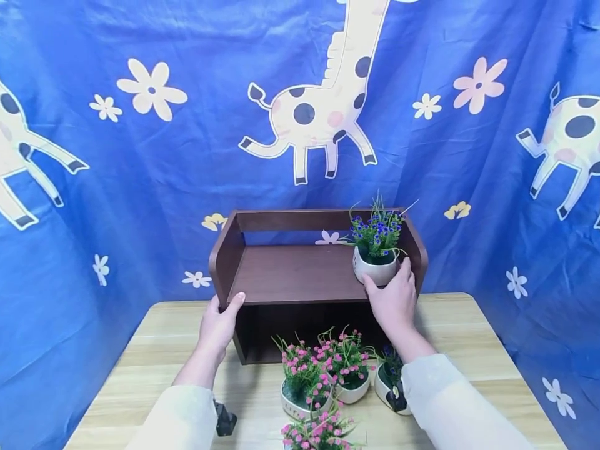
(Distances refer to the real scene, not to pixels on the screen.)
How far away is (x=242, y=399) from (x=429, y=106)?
79.1cm

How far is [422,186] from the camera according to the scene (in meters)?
0.679

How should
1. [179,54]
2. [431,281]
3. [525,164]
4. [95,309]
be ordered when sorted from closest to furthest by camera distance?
[179,54] → [525,164] → [95,309] → [431,281]

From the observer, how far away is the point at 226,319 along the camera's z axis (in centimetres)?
55.5

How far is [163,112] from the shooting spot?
1.824ft

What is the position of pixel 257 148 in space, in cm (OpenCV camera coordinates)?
(-8.3, -16.9, 59.9)

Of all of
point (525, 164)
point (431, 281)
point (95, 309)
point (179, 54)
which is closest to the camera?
point (179, 54)

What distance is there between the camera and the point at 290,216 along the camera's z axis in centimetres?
70.2

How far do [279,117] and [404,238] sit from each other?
377 millimetres

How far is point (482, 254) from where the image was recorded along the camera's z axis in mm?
798

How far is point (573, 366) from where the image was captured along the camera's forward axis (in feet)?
1.701

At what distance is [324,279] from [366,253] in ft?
0.368

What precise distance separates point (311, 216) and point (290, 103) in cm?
28.5

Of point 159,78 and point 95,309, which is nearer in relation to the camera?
point 159,78

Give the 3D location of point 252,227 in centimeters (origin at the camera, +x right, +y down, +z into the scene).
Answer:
(-11.1, 0.8, 71.7)

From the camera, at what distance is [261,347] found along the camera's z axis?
2.567 feet

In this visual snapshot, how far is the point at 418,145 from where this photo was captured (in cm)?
60.1

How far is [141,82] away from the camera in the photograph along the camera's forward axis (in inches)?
20.73

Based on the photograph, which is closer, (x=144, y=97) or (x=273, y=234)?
(x=144, y=97)

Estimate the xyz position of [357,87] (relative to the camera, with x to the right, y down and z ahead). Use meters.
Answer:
(0.105, -0.278, 0.530)

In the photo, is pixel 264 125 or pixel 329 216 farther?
pixel 329 216

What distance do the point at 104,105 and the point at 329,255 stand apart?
542 millimetres

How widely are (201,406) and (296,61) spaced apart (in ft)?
1.994
